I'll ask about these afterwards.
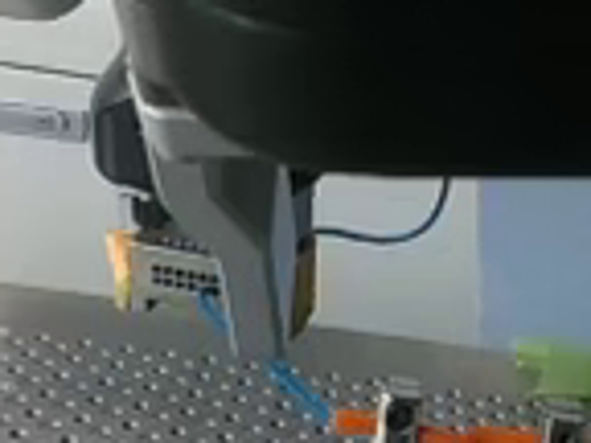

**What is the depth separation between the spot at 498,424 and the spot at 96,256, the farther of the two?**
0.580 m.

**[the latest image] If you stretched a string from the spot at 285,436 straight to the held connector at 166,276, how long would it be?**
0.153 m.

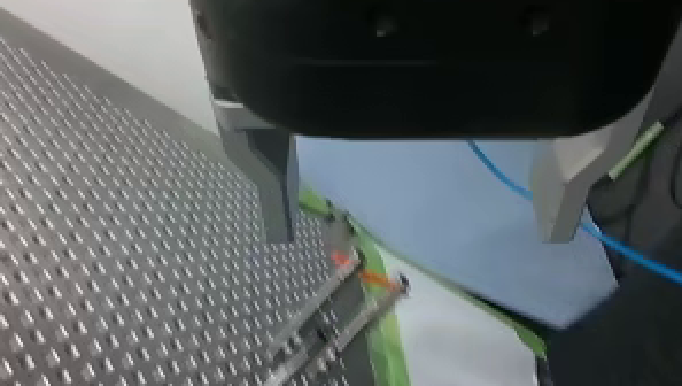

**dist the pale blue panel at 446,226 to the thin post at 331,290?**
0.686 m.

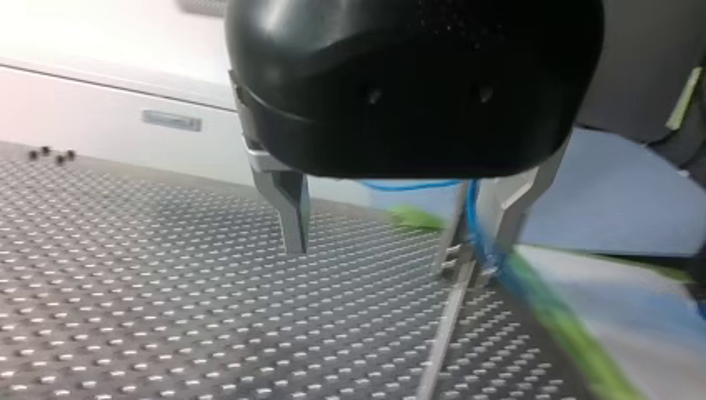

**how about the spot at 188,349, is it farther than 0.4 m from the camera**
No.

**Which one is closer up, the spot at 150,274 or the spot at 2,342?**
The spot at 2,342.

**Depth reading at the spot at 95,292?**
0.348 m.

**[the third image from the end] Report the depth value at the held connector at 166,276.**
0.408 m.

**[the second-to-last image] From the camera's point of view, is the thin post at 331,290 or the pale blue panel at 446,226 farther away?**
The pale blue panel.

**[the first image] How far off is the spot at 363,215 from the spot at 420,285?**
0.080 m.

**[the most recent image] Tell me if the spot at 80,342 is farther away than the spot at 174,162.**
No.

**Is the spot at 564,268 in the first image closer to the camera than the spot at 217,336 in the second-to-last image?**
No.

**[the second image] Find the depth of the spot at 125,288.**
0.457 m.

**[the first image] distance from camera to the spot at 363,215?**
1.090 m.

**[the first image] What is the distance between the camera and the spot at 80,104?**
1.116 m.

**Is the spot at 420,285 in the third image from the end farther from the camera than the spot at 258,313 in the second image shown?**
Yes.

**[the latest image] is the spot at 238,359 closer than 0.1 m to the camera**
No.

